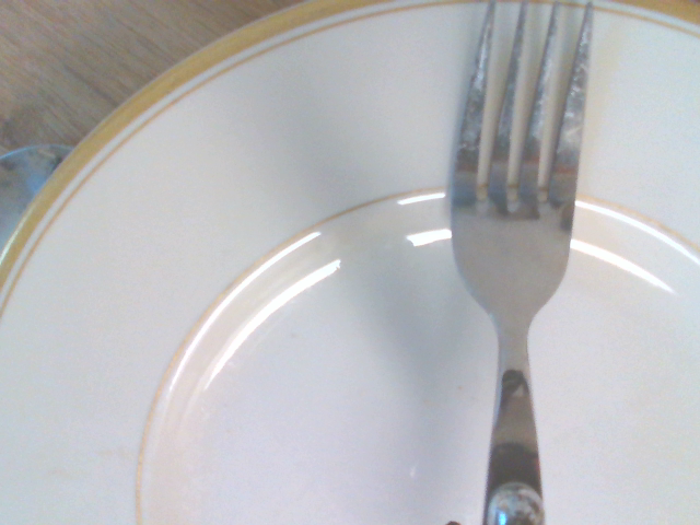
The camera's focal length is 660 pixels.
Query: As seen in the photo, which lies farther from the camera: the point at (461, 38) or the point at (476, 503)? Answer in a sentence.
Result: For the point at (461, 38) versus the point at (476, 503), the deeper object is the point at (476, 503).
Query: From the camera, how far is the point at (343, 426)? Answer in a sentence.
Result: The camera sees the point at (343, 426) at a depth of 16.6 centimetres.
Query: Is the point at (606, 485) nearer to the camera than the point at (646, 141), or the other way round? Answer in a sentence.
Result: When the point at (646, 141) and the point at (606, 485) are compared by distance to the camera, the closer is the point at (646, 141).
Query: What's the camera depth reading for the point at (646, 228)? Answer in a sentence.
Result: The z-distance from the camera to the point at (646, 228) is 15.1 centimetres.
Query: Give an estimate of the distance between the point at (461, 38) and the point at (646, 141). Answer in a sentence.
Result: The point at (461, 38) and the point at (646, 141) are 4.5 centimetres apart.
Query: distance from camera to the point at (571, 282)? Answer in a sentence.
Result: The z-distance from the camera to the point at (571, 282) is 15.6 centimetres.
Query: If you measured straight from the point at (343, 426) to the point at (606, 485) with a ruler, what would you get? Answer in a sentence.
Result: The 3D distance between the point at (343, 426) and the point at (606, 485) comes to 6.6 centimetres.
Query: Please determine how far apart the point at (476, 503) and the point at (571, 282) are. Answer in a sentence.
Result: The 3D distance between the point at (476, 503) and the point at (571, 282) comes to 6.1 centimetres.
